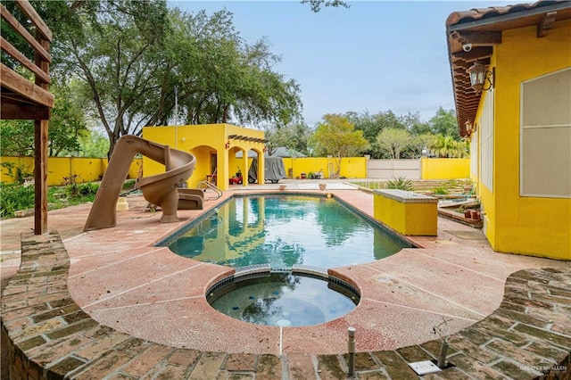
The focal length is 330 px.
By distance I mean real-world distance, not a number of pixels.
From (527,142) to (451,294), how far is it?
2.89 m

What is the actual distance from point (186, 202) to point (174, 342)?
7708 mm

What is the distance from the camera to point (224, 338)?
2.55 metres

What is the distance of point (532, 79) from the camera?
467 cm

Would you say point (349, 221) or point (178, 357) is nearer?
point (178, 357)

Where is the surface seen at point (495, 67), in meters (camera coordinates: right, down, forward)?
(3.15, -1.84, 4.89)

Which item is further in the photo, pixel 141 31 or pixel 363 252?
pixel 141 31

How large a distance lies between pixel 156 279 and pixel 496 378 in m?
3.49

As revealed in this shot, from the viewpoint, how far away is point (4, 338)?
2773 mm

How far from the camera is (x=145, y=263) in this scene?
15.3 feet

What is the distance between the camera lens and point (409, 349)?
2.22m

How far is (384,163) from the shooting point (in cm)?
2958

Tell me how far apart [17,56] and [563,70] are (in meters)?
7.07

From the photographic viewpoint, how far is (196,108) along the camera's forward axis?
2236cm

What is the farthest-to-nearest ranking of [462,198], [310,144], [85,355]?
[310,144]
[462,198]
[85,355]

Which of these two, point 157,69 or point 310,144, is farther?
point 310,144

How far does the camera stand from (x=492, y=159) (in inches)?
218

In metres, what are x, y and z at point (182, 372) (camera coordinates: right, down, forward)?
(-0.61, 1.08, 1.93)

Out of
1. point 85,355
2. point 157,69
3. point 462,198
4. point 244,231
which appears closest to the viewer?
point 85,355

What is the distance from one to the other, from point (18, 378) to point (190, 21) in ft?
61.4

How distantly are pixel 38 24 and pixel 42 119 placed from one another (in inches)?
59.1

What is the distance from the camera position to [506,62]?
15.7 feet

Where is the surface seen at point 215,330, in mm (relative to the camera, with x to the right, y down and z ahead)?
(-577, 1157, 2682)
